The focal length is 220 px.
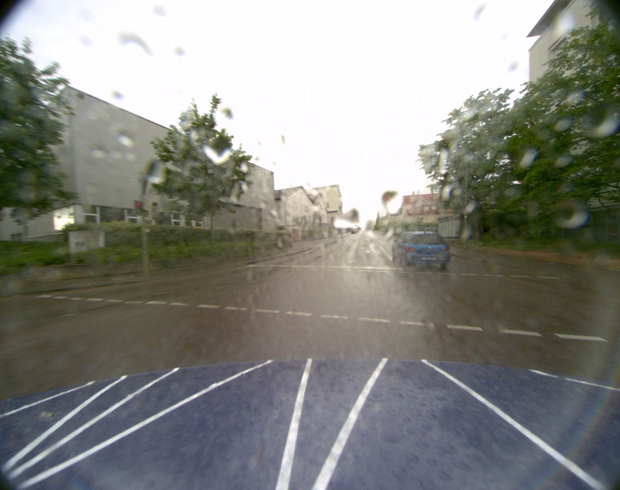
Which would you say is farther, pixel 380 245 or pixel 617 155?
pixel 380 245

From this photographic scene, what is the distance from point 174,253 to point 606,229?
22466 millimetres

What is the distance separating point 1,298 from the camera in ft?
21.9

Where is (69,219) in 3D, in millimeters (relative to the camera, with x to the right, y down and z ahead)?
(-17161, -1809, 15907)

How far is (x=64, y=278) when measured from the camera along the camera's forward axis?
858 centimetres

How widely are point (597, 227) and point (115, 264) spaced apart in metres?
24.7

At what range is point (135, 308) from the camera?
537 centimetres

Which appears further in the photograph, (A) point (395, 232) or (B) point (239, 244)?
(A) point (395, 232)

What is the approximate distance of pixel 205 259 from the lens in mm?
11817

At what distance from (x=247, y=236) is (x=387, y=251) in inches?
406

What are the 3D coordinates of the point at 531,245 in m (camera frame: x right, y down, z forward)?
(12.50, 0.02, 12.55)

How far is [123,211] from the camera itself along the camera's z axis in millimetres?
20645

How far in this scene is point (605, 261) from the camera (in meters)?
8.22

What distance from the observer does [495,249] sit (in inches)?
483

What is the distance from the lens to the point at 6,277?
849 cm

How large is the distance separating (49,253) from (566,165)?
830 inches

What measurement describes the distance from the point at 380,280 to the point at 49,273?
12.3 metres

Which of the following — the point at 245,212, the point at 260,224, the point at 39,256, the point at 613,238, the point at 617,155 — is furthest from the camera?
the point at 260,224

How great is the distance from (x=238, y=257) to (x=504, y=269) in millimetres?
13002

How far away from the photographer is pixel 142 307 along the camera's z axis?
5.50 meters

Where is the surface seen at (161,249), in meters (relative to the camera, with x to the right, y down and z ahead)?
(-7.37, 0.22, 11.03)

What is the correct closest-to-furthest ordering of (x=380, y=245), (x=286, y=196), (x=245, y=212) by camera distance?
(x=380, y=245), (x=245, y=212), (x=286, y=196)

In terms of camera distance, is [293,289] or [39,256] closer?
[293,289]
